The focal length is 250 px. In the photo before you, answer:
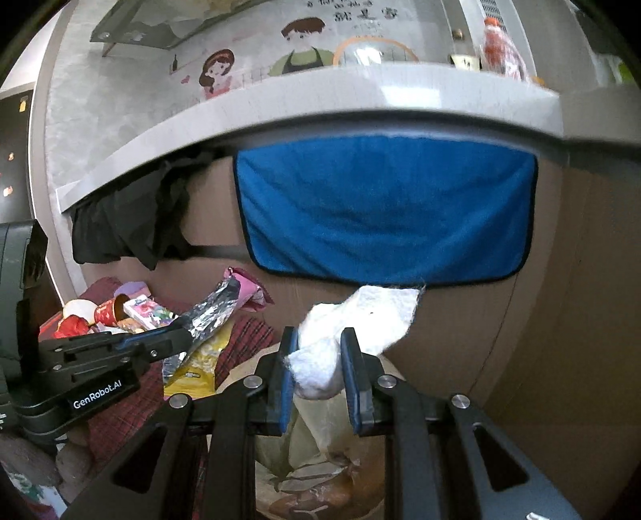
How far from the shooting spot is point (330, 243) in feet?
0.93

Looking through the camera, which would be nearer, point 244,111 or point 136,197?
point 244,111

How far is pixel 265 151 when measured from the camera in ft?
0.86

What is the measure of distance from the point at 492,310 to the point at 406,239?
16.3cm

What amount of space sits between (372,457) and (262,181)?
31.3 cm

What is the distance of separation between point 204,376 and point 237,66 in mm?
1078

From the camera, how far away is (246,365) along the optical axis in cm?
28.9

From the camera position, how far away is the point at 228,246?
351 millimetres

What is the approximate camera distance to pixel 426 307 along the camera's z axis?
29.5 centimetres

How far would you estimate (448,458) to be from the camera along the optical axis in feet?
0.16

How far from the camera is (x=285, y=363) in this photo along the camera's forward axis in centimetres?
9.6

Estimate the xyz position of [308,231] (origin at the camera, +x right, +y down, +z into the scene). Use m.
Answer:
(-0.013, -0.045, 0.284)

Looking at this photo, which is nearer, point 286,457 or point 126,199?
point 286,457

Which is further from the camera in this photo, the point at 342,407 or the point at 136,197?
the point at 136,197

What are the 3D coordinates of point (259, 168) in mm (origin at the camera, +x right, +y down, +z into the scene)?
(-71, -122, 271)

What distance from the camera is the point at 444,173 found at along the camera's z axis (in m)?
0.21

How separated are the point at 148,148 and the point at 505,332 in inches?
24.08

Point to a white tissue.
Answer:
(352, 323)
